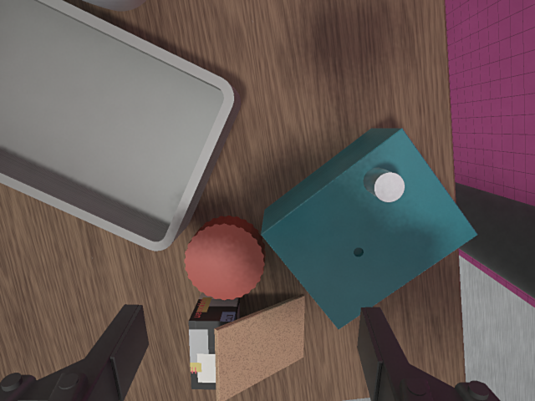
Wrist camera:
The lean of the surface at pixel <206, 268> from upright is 90°.
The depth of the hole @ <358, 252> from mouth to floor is 4 mm.
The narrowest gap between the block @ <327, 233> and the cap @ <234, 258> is 14 mm.
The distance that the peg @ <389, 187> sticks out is 24 mm.
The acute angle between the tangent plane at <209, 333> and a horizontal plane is 0°.
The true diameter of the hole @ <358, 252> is 6 mm.
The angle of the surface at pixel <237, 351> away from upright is 48°.
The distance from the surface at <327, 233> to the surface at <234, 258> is 80 mm.
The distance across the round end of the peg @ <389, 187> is 15 mm.
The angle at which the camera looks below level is 79°.
